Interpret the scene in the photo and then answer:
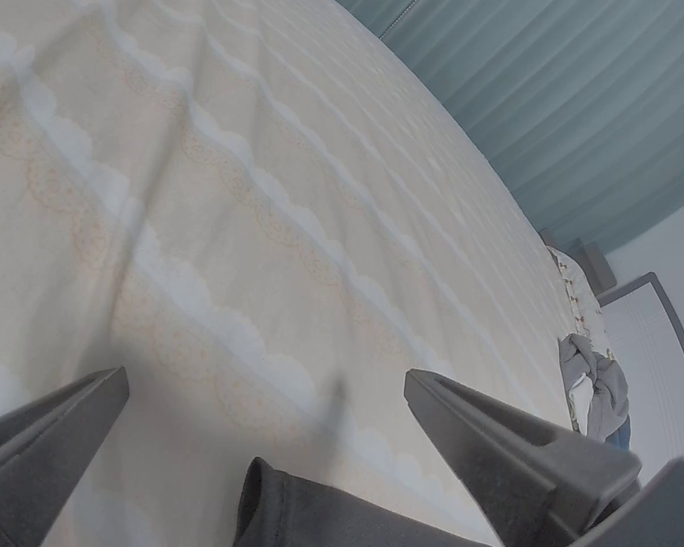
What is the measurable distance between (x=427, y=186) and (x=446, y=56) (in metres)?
1.190

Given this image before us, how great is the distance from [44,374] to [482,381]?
285mm

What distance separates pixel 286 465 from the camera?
0.103m

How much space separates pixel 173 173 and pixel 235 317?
69mm

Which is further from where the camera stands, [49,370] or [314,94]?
[314,94]

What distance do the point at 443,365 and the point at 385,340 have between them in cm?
6.5

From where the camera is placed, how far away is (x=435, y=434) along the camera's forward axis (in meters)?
0.087

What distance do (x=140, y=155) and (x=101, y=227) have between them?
0.135ft

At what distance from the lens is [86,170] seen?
0.083m

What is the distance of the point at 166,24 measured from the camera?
148 mm

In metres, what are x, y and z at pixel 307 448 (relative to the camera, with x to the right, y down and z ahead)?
(-0.011, 0.070, 0.113)

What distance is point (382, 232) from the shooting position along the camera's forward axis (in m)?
0.223

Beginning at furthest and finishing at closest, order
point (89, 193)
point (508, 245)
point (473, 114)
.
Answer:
point (473, 114), point (508, 245), point (89, 193)

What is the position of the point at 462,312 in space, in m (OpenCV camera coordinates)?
(0.108, 0.036, 0.270)

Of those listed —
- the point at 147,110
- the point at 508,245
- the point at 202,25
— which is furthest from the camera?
the point at 508,245

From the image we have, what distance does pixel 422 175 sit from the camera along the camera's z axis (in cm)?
35.6

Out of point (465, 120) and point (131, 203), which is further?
point (465, 120)

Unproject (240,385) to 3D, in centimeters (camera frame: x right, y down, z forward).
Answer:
(-3.5, 4.2, 10.2)

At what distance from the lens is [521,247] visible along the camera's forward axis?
0.688 m

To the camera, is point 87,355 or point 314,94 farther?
point 314,94

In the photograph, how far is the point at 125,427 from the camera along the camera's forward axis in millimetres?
69

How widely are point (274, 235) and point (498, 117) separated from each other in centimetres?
148.5

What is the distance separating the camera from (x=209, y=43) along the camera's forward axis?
172 mm
